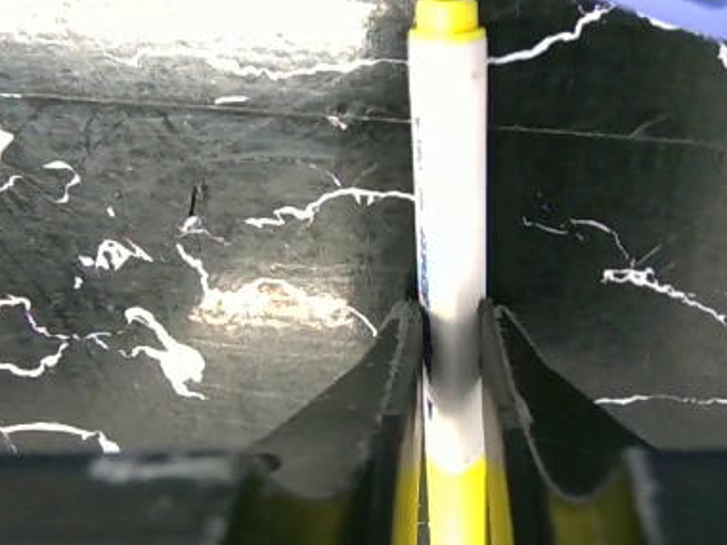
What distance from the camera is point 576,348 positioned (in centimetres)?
15.1

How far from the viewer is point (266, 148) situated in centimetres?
14.2

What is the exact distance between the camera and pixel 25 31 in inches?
5.46

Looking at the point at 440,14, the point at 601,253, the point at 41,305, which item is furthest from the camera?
the point at 41,305

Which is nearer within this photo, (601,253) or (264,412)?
(601,253)

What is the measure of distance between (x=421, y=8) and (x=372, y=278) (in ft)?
0.18

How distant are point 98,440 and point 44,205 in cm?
5.5

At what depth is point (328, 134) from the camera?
13.9 cm

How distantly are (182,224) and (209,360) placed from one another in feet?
0.10

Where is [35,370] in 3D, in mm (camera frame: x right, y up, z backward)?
(-69, -20, -169)

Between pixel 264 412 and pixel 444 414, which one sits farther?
pixel 264 412

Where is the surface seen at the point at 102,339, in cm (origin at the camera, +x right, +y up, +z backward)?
(-5.3, -1.4, -16.4)

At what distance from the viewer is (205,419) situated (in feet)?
0.56

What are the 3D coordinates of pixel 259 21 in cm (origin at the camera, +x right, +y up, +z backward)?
(-1.8, 4.4, -13.2)

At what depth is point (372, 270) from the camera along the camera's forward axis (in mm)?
149

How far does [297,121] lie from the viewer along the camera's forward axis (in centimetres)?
13.9

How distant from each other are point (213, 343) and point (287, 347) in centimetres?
1.5

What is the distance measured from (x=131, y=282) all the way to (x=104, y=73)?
0.04 metres

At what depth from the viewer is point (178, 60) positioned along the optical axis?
137 millimetres

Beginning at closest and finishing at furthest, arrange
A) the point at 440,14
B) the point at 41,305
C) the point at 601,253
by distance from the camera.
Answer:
1. the point at 440,14
2. the point at 601,253
3. the point at 41,305

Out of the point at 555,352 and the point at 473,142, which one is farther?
the point at 555,352

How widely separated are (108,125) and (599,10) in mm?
92

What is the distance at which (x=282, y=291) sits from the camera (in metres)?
0.15
